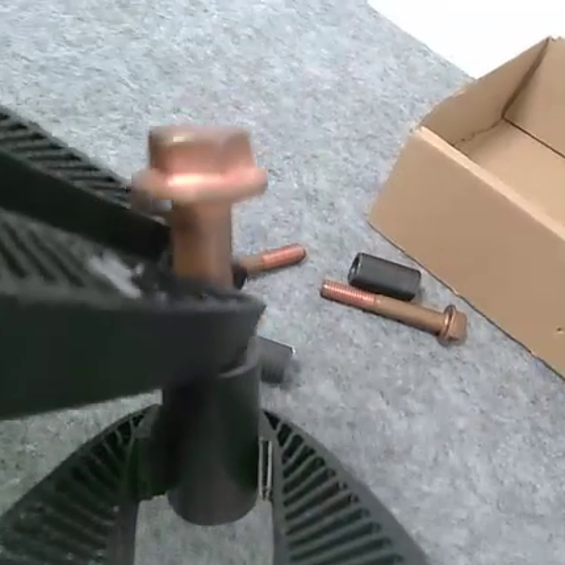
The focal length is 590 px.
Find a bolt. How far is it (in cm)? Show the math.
Pixel: (448, 325)
Edge pixels: (326, 299), (465, 327)
Apparent span = √((465 − 326)² + (327 − 299)²) = 142 px
Physical span ≈ 7.1 cm
Distance = focal length × physical span ÷ apparent span = 590 × 7.1 ÷ 142 = 29.5 cm
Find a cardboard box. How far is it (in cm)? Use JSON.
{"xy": [520, 220], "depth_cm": 28.0}
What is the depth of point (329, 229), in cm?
33.8
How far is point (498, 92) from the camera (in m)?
0.39
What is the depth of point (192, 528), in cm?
23.0
